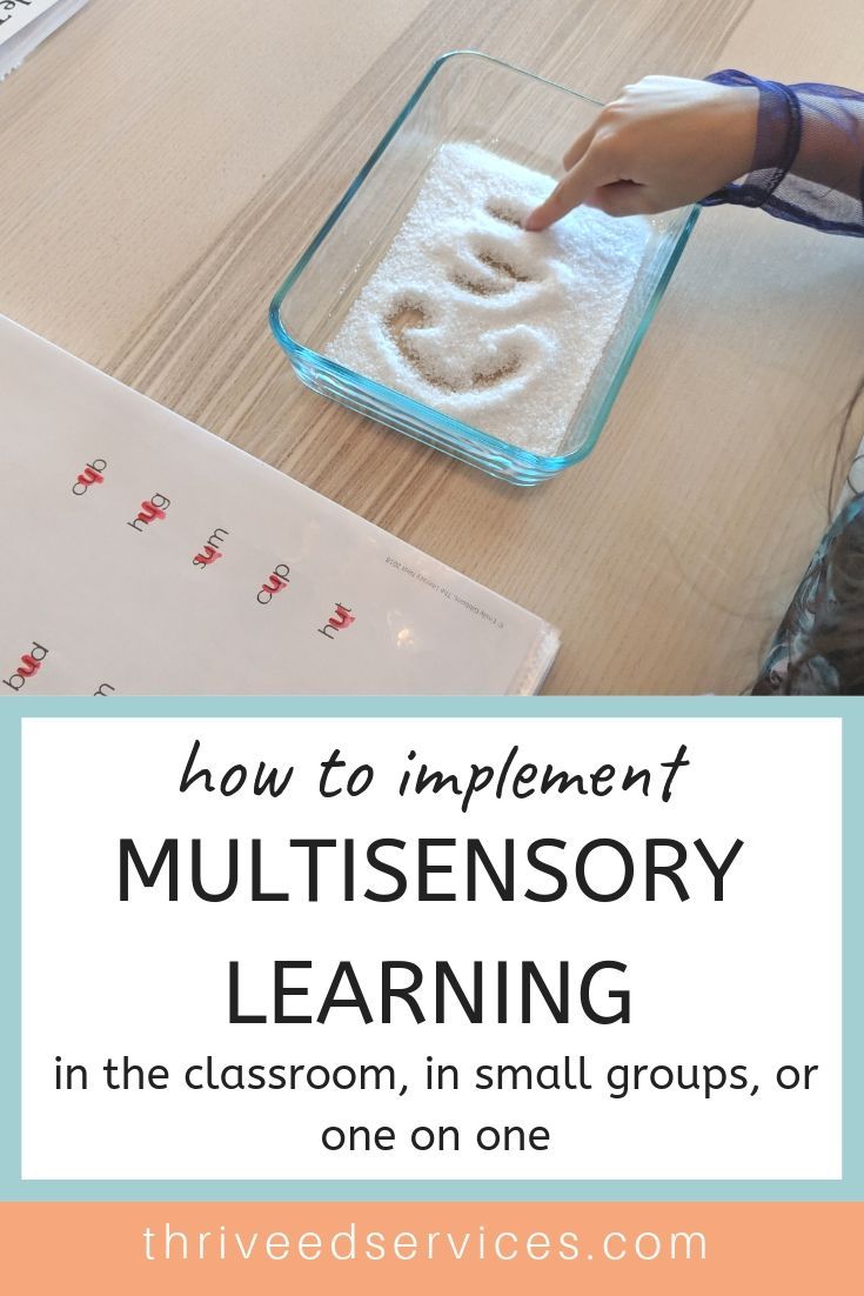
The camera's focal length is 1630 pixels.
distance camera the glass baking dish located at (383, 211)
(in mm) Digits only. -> 759
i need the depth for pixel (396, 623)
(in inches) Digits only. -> 26.3
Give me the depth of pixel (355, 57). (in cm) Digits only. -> 80.5
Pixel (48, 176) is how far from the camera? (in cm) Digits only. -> 75.9
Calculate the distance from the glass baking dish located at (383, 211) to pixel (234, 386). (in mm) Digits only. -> 118
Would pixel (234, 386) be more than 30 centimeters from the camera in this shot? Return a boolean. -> True
